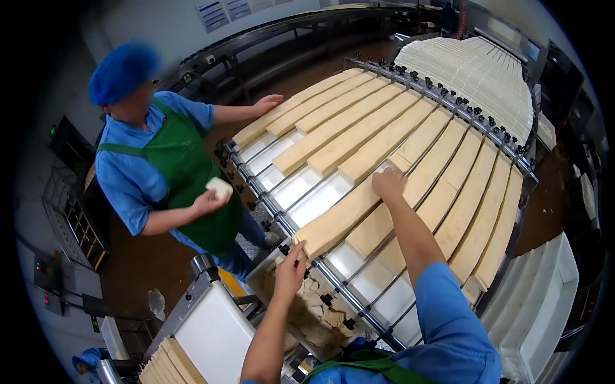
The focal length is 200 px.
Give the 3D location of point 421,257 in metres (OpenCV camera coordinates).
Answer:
(0.214, 0.114, 0.337)

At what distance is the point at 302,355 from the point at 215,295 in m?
0.670

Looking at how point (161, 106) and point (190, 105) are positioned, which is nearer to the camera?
point (161, 106)

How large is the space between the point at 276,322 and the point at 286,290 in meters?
0.076

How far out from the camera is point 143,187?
44.7 centimetres

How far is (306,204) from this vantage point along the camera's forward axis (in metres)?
0.634

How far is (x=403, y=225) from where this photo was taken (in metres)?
0.406

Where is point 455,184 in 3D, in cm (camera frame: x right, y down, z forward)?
(46.2, -5.1, 51.9)

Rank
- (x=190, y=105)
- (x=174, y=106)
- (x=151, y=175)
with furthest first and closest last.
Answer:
(x=190, y=105), (x=174, y=106), (x=151, y=175)

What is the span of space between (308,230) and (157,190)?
50.0 cm

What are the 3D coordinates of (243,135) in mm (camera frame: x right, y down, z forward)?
(-312, -286, 794)

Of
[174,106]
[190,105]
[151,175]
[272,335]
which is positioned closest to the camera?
[272,335]

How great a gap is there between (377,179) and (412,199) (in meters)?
0.125

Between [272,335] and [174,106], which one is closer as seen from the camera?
[272,335]

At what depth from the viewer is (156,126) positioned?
473 mm

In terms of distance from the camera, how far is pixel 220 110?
734 mm

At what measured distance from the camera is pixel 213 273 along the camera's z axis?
2.117ft

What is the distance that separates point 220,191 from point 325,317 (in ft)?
2.446

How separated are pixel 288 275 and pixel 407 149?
1.811ft

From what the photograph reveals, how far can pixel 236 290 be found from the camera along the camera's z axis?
1362 mm

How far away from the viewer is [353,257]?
54.6 centimetres

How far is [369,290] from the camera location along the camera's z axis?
0.480 metres
